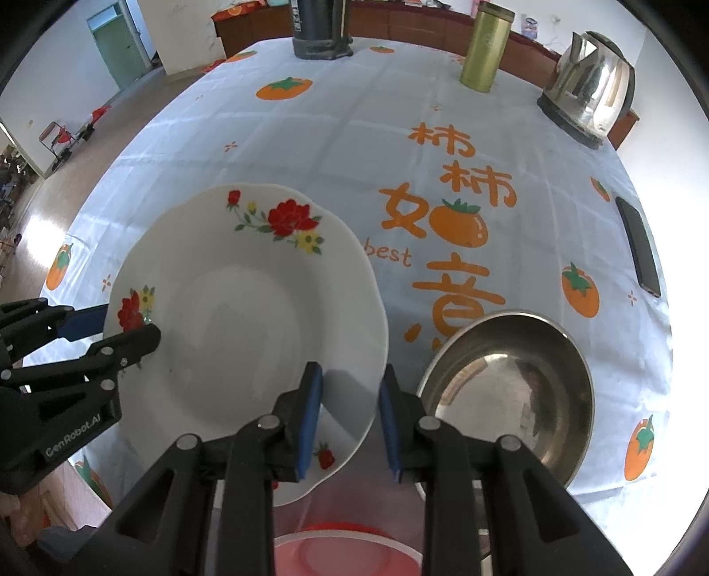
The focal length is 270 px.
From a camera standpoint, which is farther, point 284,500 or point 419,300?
point 419,300

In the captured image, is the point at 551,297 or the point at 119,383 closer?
the point at 119,383

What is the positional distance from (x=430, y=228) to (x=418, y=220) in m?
0.012

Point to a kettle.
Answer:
(589, 97)

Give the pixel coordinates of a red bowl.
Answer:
[346, 550]

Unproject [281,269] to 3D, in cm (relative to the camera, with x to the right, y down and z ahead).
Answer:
(-3.5, -1.9, 14.4)

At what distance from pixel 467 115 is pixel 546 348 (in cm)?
33.2

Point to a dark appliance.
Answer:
(321, 31)

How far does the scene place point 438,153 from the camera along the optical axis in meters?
0.253

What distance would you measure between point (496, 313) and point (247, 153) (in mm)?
294

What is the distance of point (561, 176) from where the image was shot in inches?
9.86

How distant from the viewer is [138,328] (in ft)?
0.450

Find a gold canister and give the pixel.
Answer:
(485, 48)

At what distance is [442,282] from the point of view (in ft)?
0.662

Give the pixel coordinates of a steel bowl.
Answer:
[509,385]

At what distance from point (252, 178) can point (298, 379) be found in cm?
21.4

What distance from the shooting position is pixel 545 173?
25.0 centimetres

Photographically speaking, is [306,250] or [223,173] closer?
[306,250]

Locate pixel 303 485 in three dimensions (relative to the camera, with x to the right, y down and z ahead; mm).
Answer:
(-19, 79, 98)

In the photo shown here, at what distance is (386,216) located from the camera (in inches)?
8.81

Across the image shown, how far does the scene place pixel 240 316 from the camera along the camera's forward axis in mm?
147

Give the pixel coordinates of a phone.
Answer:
[642,246]

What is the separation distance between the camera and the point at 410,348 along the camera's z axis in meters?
0.186
